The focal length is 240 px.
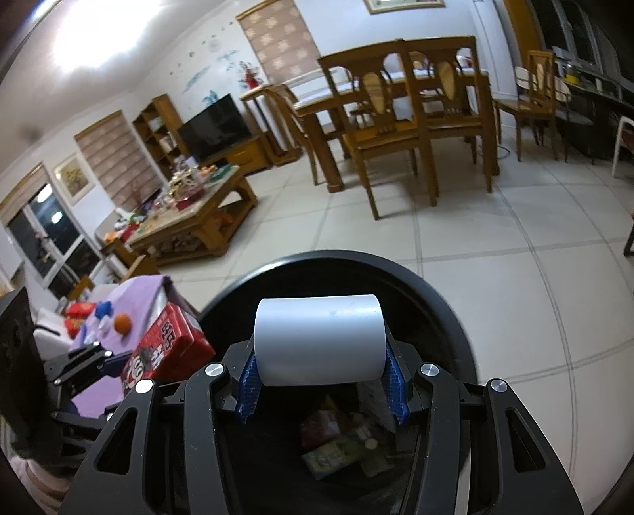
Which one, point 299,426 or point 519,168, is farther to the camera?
point 519,168

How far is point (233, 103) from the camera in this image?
8.802 feet

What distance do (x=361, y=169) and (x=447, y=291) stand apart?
82.0 cm

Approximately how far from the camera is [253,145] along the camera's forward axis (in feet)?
9.79

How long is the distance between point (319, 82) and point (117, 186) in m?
3.58

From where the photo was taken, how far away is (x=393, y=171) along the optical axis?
6.259ft

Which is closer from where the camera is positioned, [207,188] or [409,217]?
[409,217]

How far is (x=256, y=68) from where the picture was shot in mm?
2556

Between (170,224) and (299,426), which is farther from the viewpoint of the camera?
(170,224)

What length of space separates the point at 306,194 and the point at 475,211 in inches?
56.03

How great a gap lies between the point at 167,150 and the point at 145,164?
543mm

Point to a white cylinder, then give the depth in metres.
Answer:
(319, 337), 0.091 metres

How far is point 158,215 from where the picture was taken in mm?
2172

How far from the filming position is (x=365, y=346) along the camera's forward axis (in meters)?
0.09

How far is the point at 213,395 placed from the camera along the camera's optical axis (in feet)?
0.22

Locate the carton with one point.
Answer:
(166, 349)

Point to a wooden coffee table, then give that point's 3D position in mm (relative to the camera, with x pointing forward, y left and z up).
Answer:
[197, 206], at (1713, 944, 458)

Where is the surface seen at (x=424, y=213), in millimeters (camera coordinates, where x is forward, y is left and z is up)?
(1400, -657, 322)

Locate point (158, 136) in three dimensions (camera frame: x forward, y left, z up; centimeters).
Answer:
(321.3, 284.5, 227.4)

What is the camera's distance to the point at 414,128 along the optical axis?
1.12 meters
